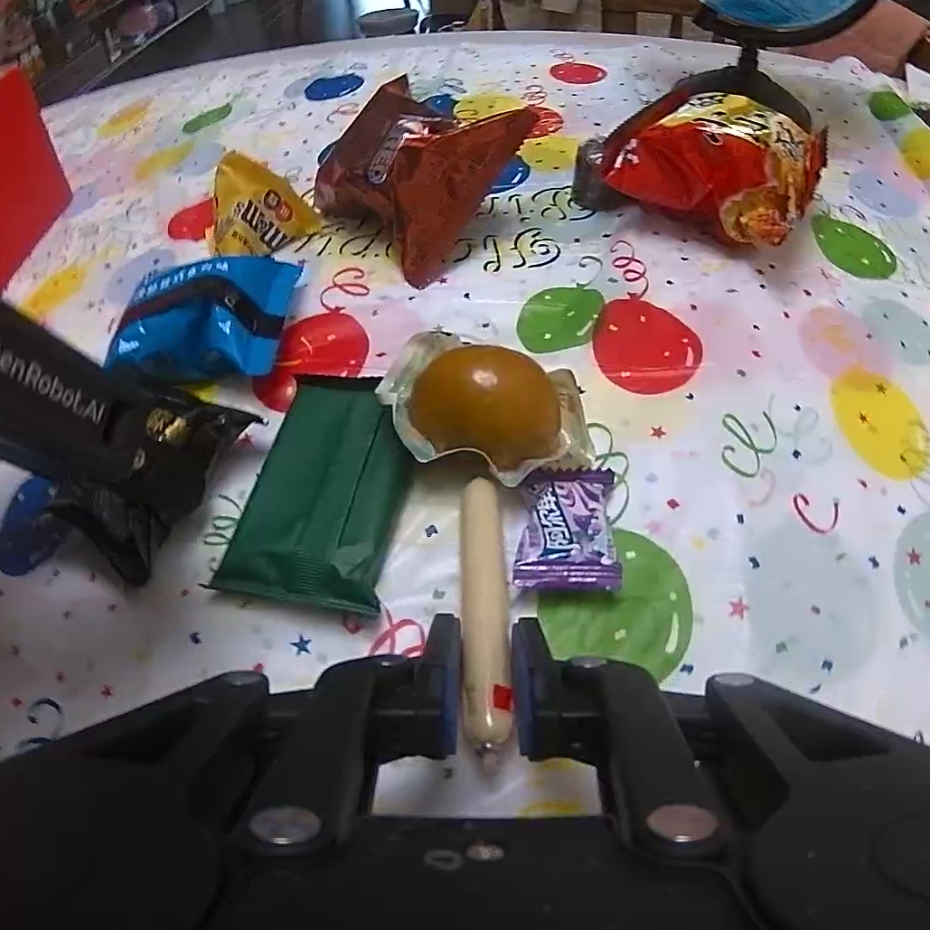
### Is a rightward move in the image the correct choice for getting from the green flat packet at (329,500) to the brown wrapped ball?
Yes

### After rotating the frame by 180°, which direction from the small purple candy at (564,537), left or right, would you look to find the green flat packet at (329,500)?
Right

